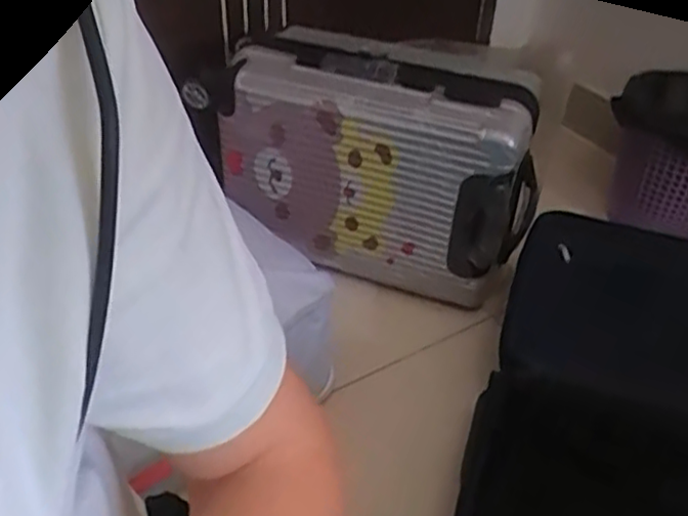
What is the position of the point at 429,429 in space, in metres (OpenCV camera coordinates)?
(0.126, 0.253, 1.048)

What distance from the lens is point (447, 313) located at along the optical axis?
1.12 meters

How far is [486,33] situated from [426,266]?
2.549ft

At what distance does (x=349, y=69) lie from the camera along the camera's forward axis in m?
1.06

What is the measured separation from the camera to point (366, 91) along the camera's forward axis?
102.5cm

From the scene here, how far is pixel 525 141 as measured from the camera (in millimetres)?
1042

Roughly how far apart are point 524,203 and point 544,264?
9.9 centimetres

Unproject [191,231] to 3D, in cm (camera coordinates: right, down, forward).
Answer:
(-5.9, -1.0, 27.6)

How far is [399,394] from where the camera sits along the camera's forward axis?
1.10 metres

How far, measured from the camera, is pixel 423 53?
1107 millimetres

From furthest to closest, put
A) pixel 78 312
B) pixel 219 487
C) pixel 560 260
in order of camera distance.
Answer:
pixel 560 260 > pixel 219 487 > pixel 78 312

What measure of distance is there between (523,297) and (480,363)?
17.1 centimetres

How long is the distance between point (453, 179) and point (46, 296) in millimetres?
825

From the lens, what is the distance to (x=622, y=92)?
1.13 m

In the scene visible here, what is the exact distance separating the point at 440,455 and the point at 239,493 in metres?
0.74

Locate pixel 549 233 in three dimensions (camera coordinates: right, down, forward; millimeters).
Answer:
(311, -36, 1077)

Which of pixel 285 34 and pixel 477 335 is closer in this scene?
pixel 477 335

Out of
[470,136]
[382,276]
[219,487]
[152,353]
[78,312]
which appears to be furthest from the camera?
[382,276]

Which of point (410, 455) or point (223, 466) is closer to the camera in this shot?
point (223, 466)

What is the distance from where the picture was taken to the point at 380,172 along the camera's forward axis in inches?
41.52

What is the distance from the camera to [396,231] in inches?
44.02

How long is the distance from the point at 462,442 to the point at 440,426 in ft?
0.15

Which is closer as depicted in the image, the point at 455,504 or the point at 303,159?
the point at 455,504
